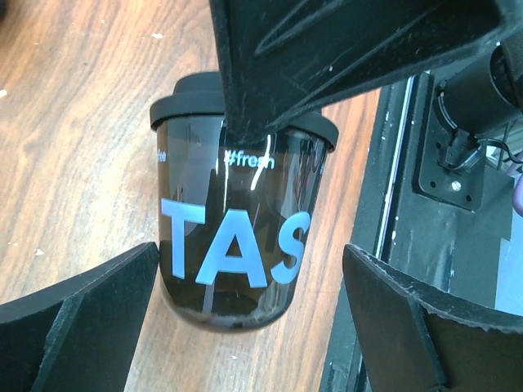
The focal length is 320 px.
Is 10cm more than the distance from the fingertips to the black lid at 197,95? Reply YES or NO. YES
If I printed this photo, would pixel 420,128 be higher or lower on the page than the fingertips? higher
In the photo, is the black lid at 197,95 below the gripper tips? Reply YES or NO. NO
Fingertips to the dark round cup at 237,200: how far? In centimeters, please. 3.7cm
